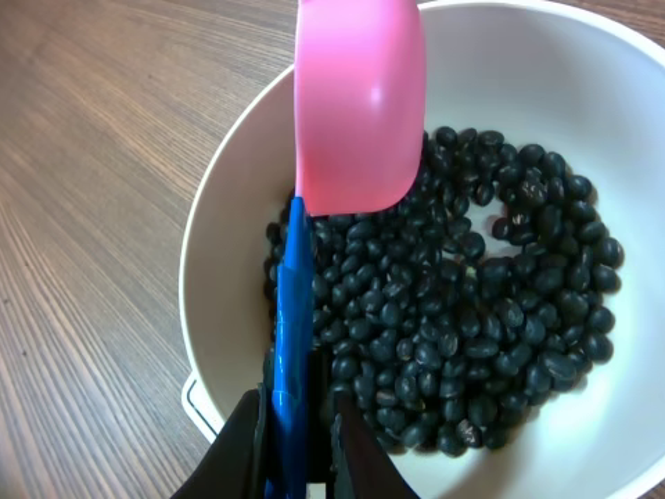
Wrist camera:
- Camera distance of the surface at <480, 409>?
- ~0.168 m
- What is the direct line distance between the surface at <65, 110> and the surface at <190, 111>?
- ~0.170 m
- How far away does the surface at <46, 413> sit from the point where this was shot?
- ~0.319 m
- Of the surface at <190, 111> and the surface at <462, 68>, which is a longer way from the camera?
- the surface at <190, 111>
